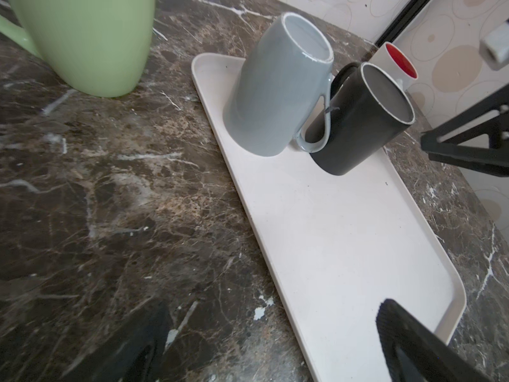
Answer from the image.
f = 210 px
A robot reported the green mug @ (91, 37) as the less distant object compared with the white mug @ (388, 59). Was that report accurate?
1. no 2. yes
2.
Would a student be correct in claiming the camera is closer to the white mug @ (388, 59) than to the green mug @ (91, 37)?
1. yes 2. no
2.
If the green mug @ (91, 37)'s image x-coordinate (increasing rightward) were mistakenly reported using the white mug @ (388, 59)'s, would the value be too small or too large?
1. too small 2. too large
2.
If you push the white mug @ (388, 59) sideways from its left side, as seen from the camera, does it move toward the gripper or away from the gripper?
1. toward the gripper 2. away from the gripper
2.
Were the green mug @ (91, 37) exchanged with an item placed at the very middle of the picture, in which direction, left or right, would the item be carried?
1. left 2. right
1.
